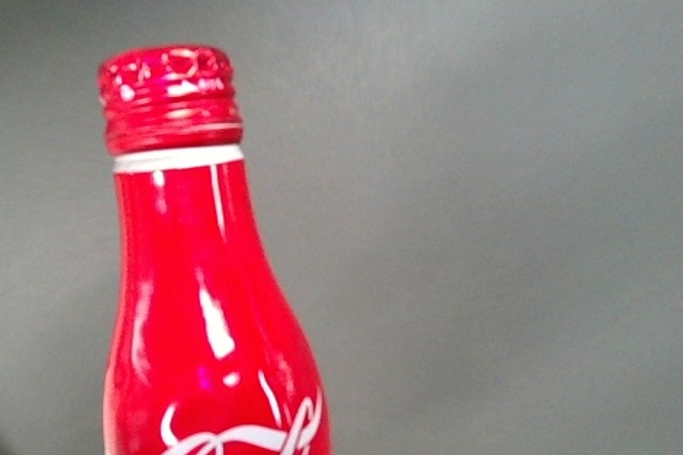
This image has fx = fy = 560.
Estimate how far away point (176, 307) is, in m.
0.102
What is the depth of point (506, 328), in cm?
34.7
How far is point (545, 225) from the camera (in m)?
0.337
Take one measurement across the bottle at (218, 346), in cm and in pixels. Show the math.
True span ≈ 3.9 cm
Edges: (111, 356), (305, 339)
Span in pixels = √((305 − 111)² + (356 − 339)²) = 195 px
